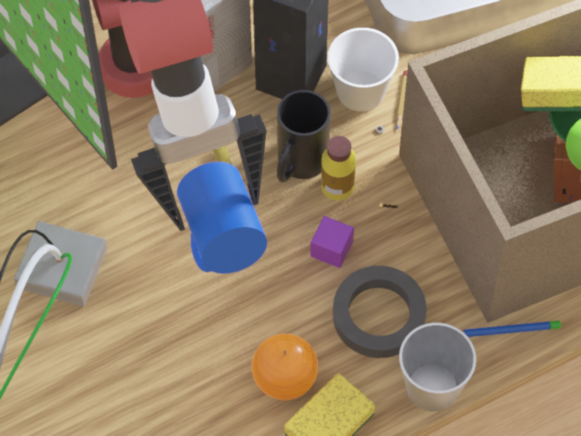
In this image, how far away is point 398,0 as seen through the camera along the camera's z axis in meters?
2.480

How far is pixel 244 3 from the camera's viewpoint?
2.301m

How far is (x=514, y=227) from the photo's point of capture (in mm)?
2071

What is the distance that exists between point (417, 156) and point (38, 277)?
19.37 inches

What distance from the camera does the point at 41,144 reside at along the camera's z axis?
7.801 feet

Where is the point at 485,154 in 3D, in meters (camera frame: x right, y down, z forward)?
(0.251, -0.081, 2.367)

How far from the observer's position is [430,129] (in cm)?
218.8

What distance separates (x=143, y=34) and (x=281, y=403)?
626 mm

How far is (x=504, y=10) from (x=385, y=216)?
0.328m

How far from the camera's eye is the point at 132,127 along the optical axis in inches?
94.09

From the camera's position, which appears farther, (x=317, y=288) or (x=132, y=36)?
(x=317, y=288)

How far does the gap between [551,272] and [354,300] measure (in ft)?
0.809

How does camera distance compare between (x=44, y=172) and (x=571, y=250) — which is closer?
(x=571, y=250)

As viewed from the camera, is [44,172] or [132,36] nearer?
[132,36]

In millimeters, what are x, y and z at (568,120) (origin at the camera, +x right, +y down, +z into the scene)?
(340, -119, 2240)

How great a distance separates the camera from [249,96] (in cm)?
241.2

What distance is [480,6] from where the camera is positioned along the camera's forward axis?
7.839 feet
